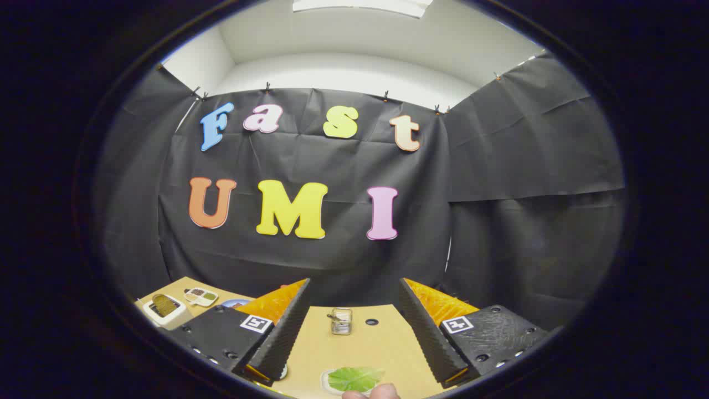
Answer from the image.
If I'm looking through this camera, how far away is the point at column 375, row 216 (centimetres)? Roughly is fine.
95 centimetres.
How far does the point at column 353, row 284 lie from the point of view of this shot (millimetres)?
899 millimetres.
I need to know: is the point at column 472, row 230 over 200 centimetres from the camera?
No.
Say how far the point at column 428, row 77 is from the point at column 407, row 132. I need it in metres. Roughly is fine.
0.83 metres.
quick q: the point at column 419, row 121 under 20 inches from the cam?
No.
